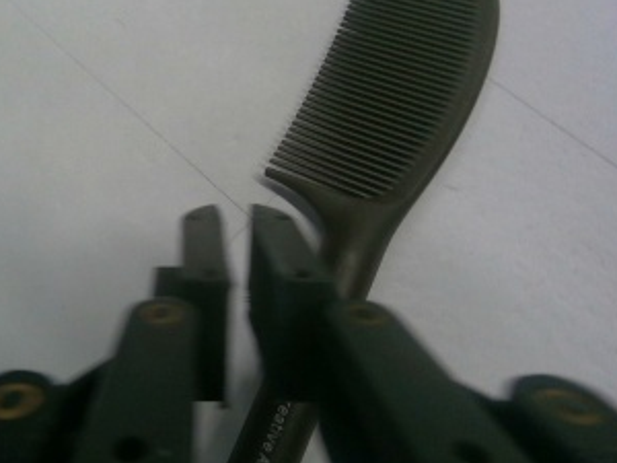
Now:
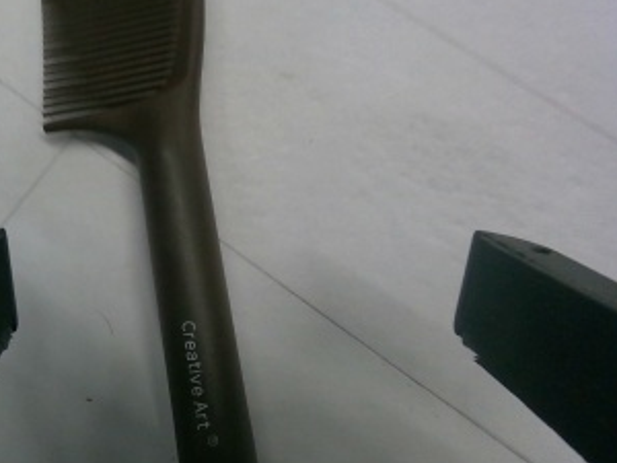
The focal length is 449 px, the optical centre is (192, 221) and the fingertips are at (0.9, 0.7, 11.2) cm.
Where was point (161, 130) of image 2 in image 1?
[355, 233]
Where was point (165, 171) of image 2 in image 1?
[342, 269]
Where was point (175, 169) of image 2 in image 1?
[351, 271]
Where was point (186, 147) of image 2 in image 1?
[366, 257]
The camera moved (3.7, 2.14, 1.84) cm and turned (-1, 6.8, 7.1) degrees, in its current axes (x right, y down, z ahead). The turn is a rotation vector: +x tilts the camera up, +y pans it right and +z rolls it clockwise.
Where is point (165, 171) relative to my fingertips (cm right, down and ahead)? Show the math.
In image 1: (342, 269)
Lens distortion: small
Corrected for the turn = (342, 269) rotated by (1, -6.8, -7.1) degrees = (289, 245)
Disparity in x = 289 - 165 = 124 px
Pixels from centre = 289 - 192 = 97 px
Depth = (focal length * move right - pixels from centre * move ahead) / disparity = (449 * 3.7 - 97 * 1.84) / 124 = (1661.3 - 178.48) / 124 = 1482.82 / 124 = 12.0 cm
Right of the camera = (x - centre x) * depth / focal length = (165 - 192) * 12.0 / 449 = -0.7 cm
Down from the camera = (y - centre y) * depth / focal length = (171 - 221) * 12.0 / 449 = -1.3 cm
Offset = (right, down, depth) - fingertips = (-0.7, -1.3, 12.0) - (0.9, 0.7, 11.2) = (-1.6, -2.0, 0.8) cm
Would the fingertips close on that exact spot? maybe
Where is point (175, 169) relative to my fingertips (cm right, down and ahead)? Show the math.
In image 1: (351, 271)
Lens distortion: small
Corrected for the turn = (351, 271) rotated by (1, -6.8, -7.1) degrees = (297, 245)
Disparity in x = 297 - 175 = 122 px
Pixels from centre = 297 - 192 = 105 px
Depth = (focal length * move right - pixels from centre * move ahead) / disparity = (449 * 3.7 - 105 * 1.84) / 122 = (1661.3 - 193.2) / 122 = 1468.1 / 122 = 12.0 cm
Right of the camera = (x - centre x) * depth / focal length = (175 - 192) * 12.0 / 449 = -0.5 cm
Down from the camera = (y - centre y) * depth / focal length = (169 - 221) * 12.0 / 449 = -1.4 cm
Offset = (right, down, depth) - fingertips = (-0.5, -1.4, 12.0) - (0.9, 0.7, 11.2) = (-1.4, -2.1, 0.8) cm
Would the fingertips close on that exact spot? maybe
